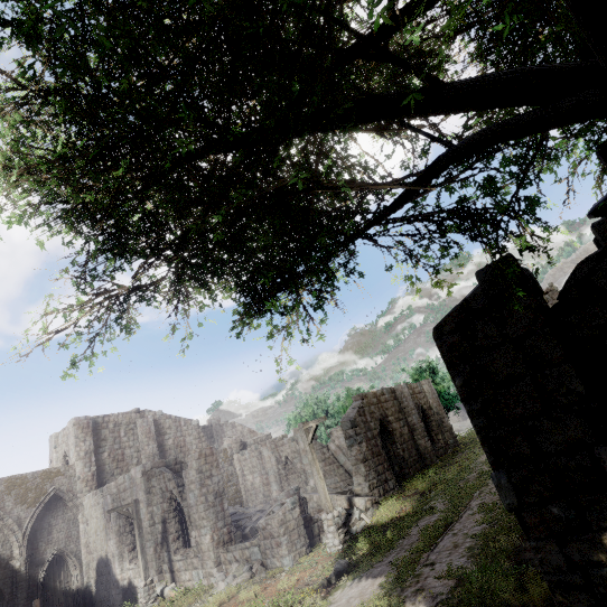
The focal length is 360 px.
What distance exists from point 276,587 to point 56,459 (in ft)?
89.3

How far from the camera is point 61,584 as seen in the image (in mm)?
23097

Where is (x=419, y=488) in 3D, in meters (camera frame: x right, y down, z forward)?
(5.91, 9.44, 17.86)

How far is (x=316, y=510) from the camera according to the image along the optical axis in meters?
19.2

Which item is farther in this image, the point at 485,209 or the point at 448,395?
the point at 448,395

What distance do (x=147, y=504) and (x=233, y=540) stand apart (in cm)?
620

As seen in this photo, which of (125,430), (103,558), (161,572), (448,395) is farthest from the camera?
(448,395)

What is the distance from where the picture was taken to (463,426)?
221ft

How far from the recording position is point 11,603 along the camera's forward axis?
2090cm

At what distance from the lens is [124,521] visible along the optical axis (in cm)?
2193

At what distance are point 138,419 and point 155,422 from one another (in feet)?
5.15

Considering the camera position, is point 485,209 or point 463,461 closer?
point 485,209

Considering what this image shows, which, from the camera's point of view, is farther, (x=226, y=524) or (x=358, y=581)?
(x=226, y=524)

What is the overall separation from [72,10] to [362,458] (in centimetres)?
2084

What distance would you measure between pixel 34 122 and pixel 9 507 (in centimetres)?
2999

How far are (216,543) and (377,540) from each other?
8.44 m

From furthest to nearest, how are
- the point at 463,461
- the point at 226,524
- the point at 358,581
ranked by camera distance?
the point at 463,461
the point at 226,524
the point at 358,581

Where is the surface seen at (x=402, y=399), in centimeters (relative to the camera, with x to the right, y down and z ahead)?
(721, 699, 2567)

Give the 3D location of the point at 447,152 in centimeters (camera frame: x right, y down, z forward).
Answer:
(106, -110, 266)

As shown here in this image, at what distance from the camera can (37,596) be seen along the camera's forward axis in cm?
2183

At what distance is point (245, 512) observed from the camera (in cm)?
2739

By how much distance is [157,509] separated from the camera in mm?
19633

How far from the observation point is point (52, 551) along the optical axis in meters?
23.4
